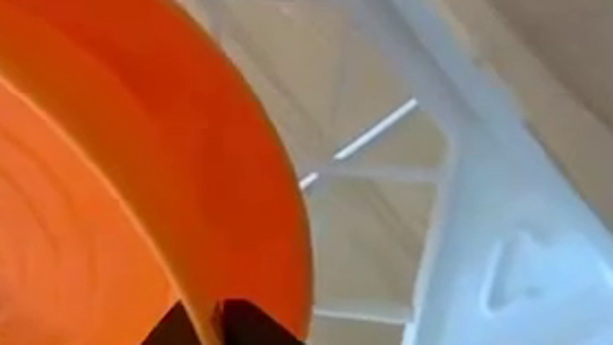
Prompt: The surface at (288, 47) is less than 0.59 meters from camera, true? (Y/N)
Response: Y

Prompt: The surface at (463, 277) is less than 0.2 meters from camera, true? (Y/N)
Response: Y

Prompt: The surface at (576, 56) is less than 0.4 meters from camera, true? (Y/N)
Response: Y

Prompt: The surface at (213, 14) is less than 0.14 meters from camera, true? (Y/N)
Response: N

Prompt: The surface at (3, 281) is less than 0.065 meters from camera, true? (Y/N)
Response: N

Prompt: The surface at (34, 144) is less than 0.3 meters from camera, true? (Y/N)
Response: Y

